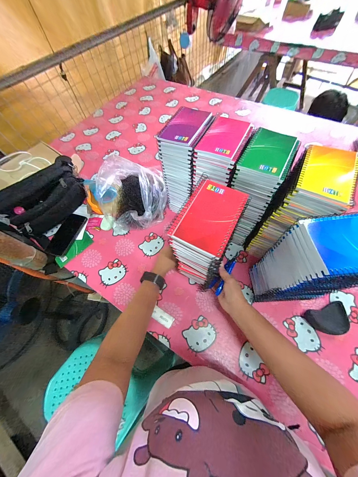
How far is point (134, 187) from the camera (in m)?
0.53
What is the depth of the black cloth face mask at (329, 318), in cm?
42.9
